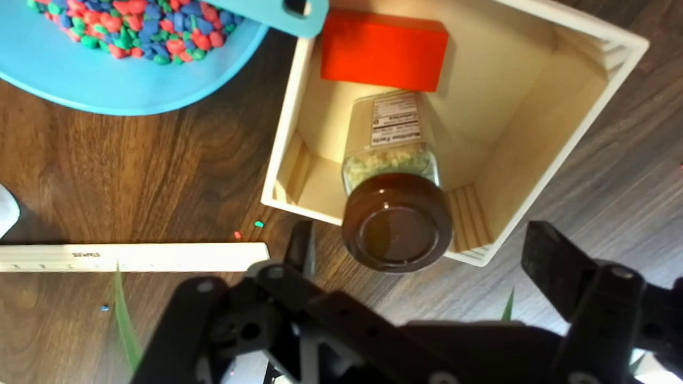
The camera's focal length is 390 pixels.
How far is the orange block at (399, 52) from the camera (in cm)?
19.0
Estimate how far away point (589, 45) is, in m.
0.17
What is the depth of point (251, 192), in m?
0.28
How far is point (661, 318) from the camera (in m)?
0.11
